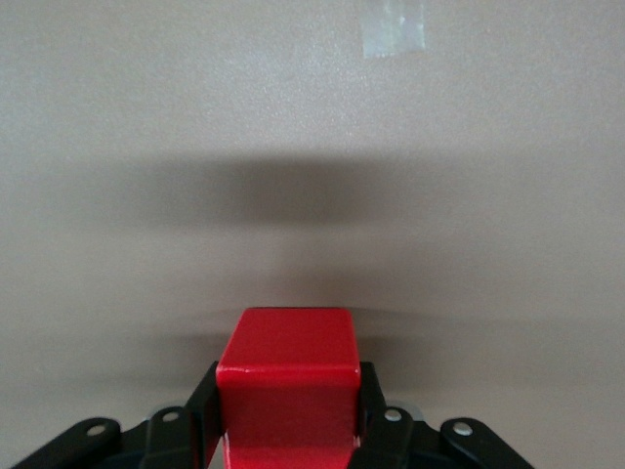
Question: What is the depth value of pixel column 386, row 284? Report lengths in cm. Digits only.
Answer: 16.9

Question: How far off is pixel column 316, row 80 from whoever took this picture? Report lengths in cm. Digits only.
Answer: 14.7

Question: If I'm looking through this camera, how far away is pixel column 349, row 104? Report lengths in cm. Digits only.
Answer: 14.9

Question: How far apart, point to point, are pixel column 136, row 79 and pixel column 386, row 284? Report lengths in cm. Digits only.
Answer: 13.3

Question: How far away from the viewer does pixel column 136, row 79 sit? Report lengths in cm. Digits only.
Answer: 14.6

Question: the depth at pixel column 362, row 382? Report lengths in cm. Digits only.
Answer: 13.8

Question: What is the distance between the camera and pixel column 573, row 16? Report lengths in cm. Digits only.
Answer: 14.1

